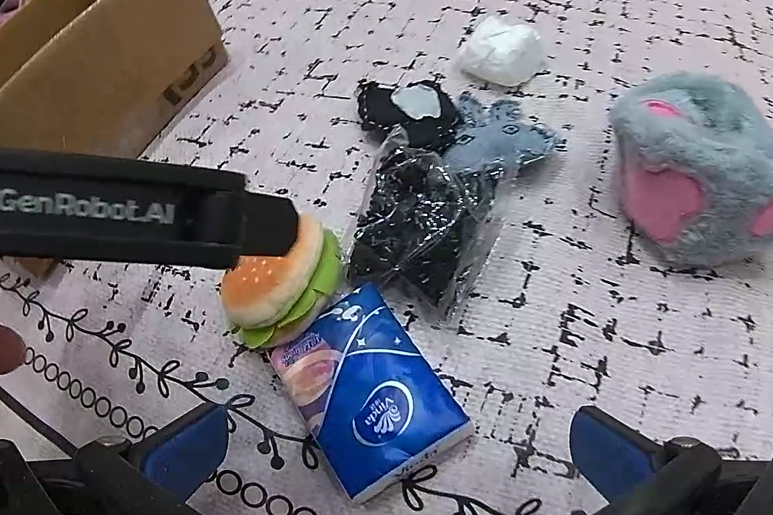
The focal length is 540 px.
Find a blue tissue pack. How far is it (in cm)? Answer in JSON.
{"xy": [375, 407], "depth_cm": 18.5}
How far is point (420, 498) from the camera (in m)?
0.189
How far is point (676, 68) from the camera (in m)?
0.299
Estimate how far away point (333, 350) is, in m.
0.199
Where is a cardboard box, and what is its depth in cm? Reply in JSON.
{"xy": [93, 68], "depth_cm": 24.0}
